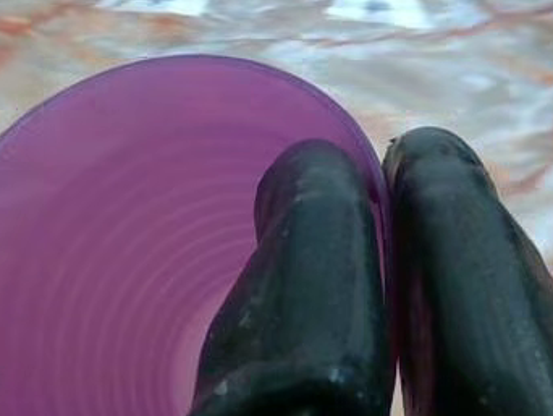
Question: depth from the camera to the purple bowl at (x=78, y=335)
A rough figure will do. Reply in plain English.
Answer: The purple bowl at (x=78, y=335) is at a depth of 12 centimeters.

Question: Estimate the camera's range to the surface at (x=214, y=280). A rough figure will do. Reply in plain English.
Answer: The distance from the camera to the surface at (x=214, y=280) is 15 centimeters.

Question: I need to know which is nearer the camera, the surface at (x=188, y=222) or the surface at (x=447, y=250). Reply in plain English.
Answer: Of the surface at (x=188, y=222) and the surface at (x=447, y=250), the camera is closer to the surface at (x=447, y=250).

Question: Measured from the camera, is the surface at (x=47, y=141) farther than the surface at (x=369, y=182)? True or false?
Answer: True.

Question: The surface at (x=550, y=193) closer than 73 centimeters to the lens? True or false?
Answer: True.

